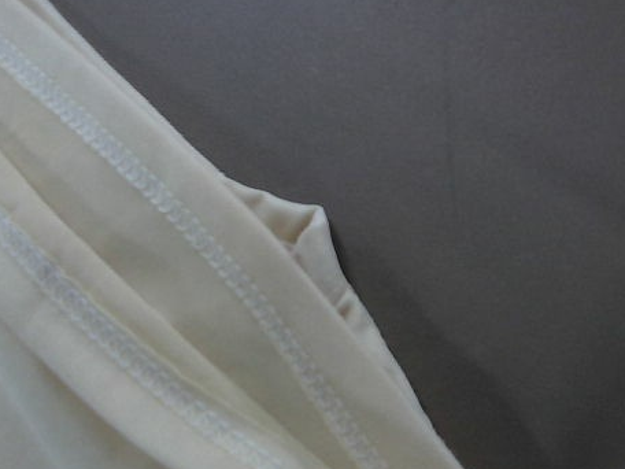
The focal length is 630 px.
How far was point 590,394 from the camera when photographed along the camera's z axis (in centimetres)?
15.0

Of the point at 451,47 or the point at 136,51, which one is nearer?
the point at 451,47

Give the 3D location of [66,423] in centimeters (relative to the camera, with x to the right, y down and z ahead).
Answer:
(-6.5, 5.0, 17.1)

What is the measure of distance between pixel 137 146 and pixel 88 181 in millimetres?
18

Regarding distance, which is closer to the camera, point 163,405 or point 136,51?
point 163,405

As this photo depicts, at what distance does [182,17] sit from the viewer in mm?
181

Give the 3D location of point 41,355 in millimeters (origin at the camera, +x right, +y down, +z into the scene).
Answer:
(-72, 32, 171)

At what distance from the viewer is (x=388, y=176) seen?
164mm

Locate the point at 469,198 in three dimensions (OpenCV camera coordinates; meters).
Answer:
(0.040, -0.009, 0.159)

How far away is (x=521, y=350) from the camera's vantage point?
154 mm

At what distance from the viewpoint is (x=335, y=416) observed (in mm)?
157

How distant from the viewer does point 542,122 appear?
0.156 meters

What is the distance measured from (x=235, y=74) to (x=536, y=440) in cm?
12.3

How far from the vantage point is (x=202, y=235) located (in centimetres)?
17.1

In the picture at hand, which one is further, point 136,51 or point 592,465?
point 136,51

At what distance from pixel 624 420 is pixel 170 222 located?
123 millimetres

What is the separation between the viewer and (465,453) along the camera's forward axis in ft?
0.511

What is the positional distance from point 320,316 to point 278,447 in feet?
0.109

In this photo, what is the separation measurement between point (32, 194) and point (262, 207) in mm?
67

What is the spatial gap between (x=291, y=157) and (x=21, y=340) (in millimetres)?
89

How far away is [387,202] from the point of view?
0.538 ft
